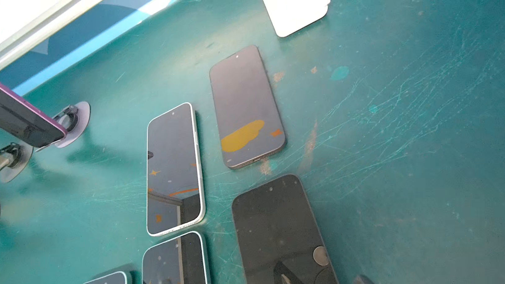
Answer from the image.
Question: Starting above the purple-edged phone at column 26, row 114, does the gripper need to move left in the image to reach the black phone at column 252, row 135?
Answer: no

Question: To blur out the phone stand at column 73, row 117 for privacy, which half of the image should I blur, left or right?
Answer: left

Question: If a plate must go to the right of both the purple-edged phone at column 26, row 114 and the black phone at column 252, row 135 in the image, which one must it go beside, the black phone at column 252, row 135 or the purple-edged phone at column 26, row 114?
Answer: the black phone

